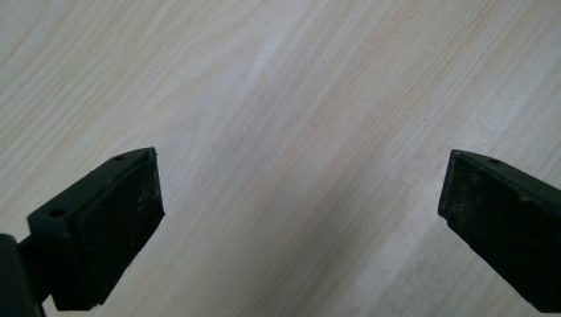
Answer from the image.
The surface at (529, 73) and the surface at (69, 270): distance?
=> About 20.5 cm
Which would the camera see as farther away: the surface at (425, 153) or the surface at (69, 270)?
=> The surface at (425, 153)
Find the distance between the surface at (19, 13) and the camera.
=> About 17.6 cm
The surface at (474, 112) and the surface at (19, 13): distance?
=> About 26.9 cm
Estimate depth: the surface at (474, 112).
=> About 14.6 cm
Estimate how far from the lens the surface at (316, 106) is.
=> About 15.3 cm
